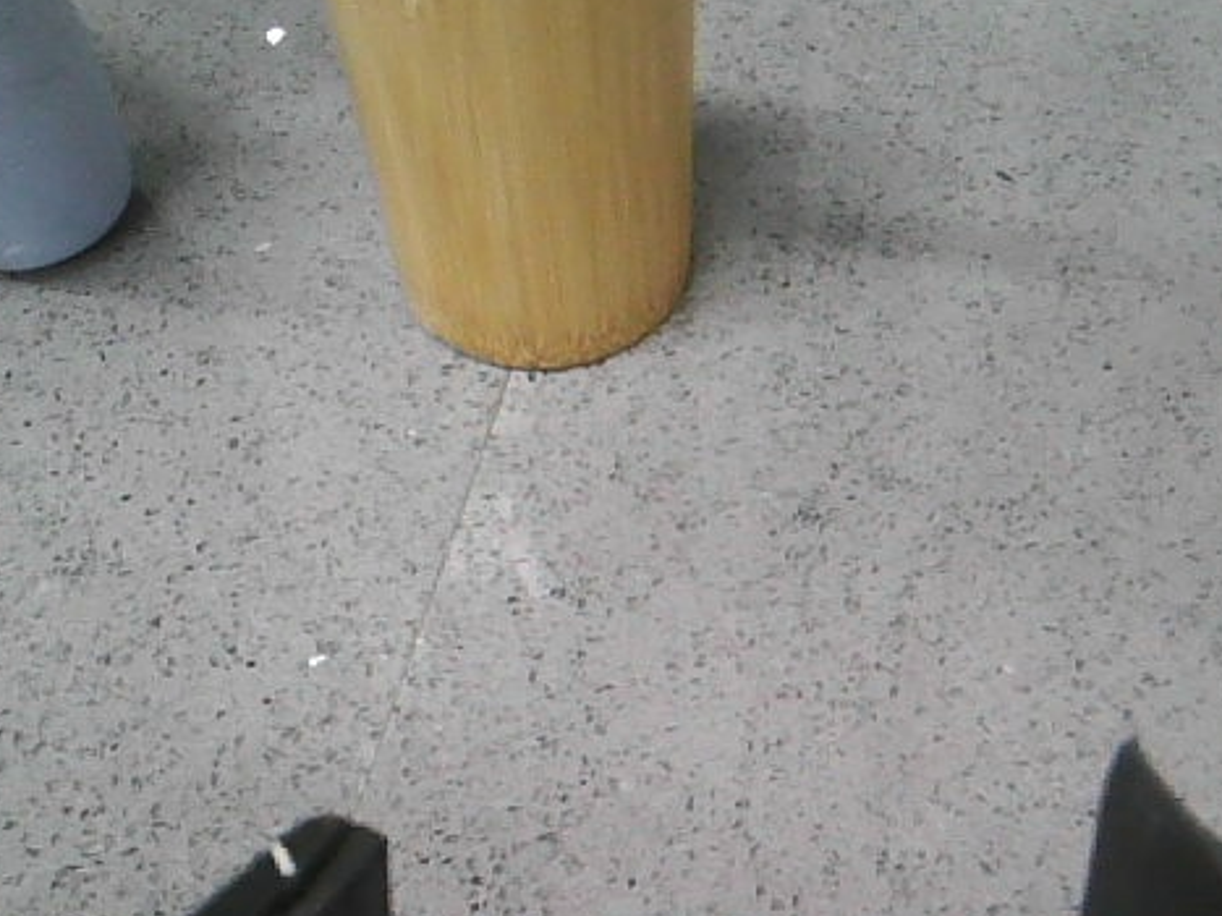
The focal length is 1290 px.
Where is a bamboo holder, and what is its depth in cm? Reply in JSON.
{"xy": [519, 77], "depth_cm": 26.4}
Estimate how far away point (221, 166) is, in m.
0.382
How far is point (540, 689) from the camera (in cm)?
29.0
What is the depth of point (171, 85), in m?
0.402
